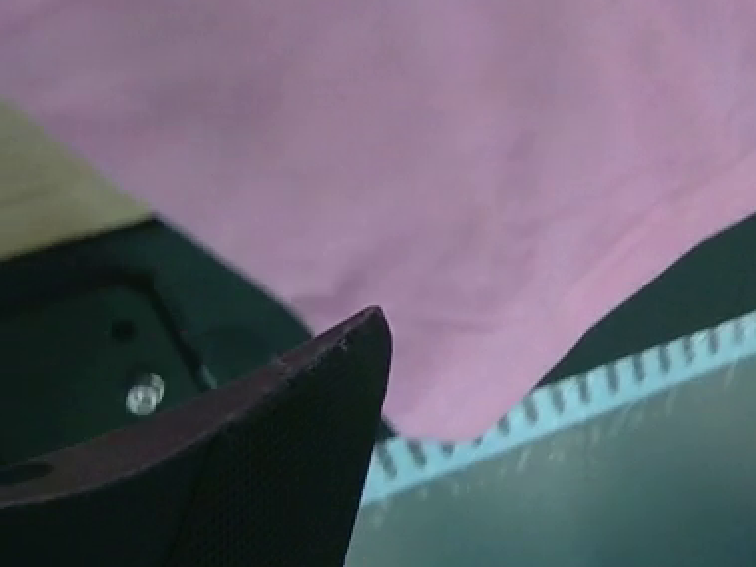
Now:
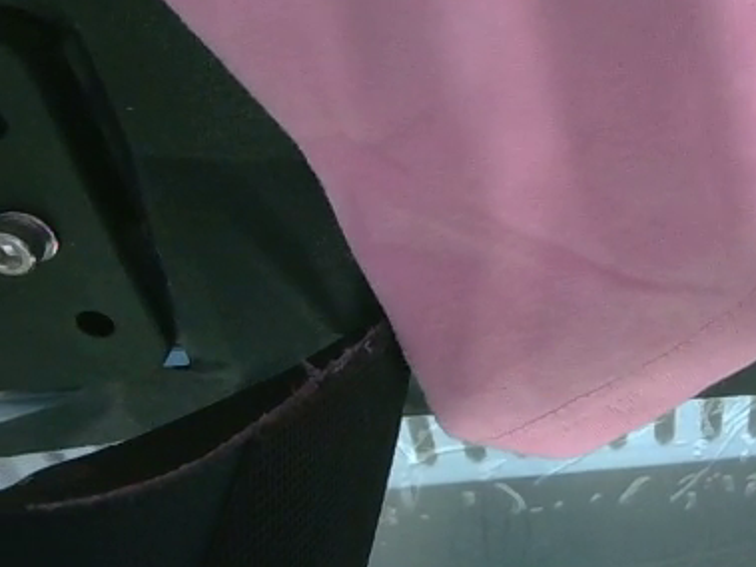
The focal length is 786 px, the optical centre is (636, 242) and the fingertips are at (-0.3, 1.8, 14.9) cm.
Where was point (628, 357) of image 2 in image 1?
[488, 369]
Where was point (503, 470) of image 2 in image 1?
[444, 468]
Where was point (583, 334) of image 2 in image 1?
[461, 363]
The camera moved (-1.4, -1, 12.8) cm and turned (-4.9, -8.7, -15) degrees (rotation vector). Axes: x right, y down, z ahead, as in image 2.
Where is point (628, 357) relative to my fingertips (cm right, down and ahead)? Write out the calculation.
In image 1: (488, 369)
Lens distortion: small
Without the rotation = (488, 369) rotated by (4.9, 8.7, 15) degrees = (590, 274)
Parallax in y = 274 - 357 = -83 px
Pixels from centre = 274 - 242 = 32 px
Depth = (focal length * move down - pixels from centre * move ahead) / parallax = (786 * (-1) - 32 * 12.8) / (-83) = (-786 - 409.6) / (-83) = -1195.6 / (-83) = 14.4 cm
Right of the camera = (x - centre x) * depth / focal length = (628 - 636) * 14.4 / 786 = -0.1 cm
Down from the camera = (y - centre y) * depth / focal length = (357 - 242) * 14.4 / 786 = 2.1 cm
From the fingertips = (right, down, depth) - fingertips = (-0.1, 2.1, 14.4) - (-0.3, 1.8, 14.9) = (0.2, 0.3, -0.5) cm
Between the fingers? yes
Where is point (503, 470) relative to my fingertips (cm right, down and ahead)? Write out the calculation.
In image 1: (444, 468)
Lens distortion: small
Without the rotation = (444, 468) rotated by (4.9, 8.7, 15) degrees = (527, 353)
Parallax in y = 353 - 470 = -117 px
Pixels from centre = 353 - 242 = 111 px
Depth = (focal length * move down - pixels from centre * move ahead) / parallax = (786 * (-1) - 111 * 12.8) / (-117) = (-786 - 1420.8) / (-117) = -2206.8 / (-117) = 18.9 cm
Right of the camera = (x - centre x) * depth / focal length = (503 - 636) * 18.9 / 786 = -3.2 cm
Down from the camera = (y - centre y) * depth / focal length = (470 - 242) * 18.9 / 786 = 5.5 cm
From the fingertips = (right, down, depth) - fingertips = (-3.2, 5.5, 18.9) - (-0.3, 1.8, 14.9) = (-2.9, 3.7, 4.0) cm
Between the fingers? no
